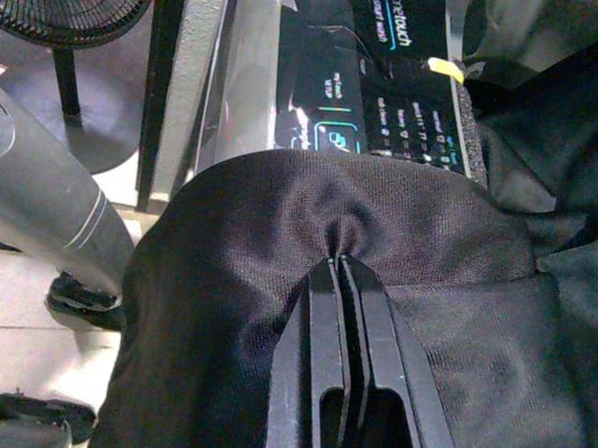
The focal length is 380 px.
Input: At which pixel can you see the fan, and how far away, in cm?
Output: column 65, row 22, 59.9 cm
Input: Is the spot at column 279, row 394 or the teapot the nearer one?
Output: I can't answer that: there isn't a teapot in the photo.
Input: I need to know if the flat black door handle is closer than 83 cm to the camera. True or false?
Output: I can't see the flat black door handle here.
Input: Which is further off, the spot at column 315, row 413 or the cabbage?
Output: I can't tell, because I don't see any cabbage.
